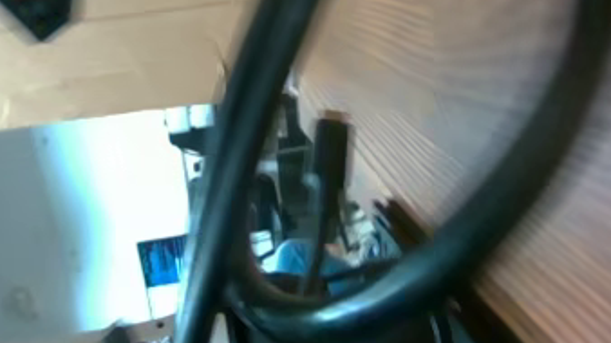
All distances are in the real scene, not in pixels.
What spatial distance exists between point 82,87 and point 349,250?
0.51 metres

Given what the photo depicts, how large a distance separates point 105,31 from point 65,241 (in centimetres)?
351.4

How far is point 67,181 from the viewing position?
3.84m

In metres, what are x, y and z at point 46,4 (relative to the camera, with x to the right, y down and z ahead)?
(-0.066, -0.043, 0.139)

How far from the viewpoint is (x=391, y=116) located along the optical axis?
0.52 metres

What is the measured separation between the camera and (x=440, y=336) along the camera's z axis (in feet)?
1.34

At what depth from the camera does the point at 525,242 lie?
0.35 m

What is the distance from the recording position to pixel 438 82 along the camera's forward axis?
421mm

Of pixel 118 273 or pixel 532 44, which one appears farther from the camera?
pixel 118 273

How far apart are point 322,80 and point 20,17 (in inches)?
23.59

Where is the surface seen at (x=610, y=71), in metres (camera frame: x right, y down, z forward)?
(0.122, -0.041, 0.264)

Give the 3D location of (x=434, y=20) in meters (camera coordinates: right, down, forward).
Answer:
(0.083, -0.101, 0.409)

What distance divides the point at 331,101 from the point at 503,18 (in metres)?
0.38

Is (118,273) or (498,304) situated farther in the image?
(118,273)

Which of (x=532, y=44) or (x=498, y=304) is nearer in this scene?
(x=532, y=44)

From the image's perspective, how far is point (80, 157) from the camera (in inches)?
149.81

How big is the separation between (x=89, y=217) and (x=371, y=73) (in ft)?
12.39

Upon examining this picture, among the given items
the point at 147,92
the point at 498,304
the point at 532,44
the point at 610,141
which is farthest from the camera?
the point at 147,92

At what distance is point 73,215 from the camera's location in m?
3.92

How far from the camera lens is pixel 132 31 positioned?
2.787 feet

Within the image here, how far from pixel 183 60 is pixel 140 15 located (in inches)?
3.71

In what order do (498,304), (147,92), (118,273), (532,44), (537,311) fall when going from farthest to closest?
(118,273) → (147,92) → (498,304) → (537,311) → (532,44)

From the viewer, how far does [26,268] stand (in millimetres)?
3977
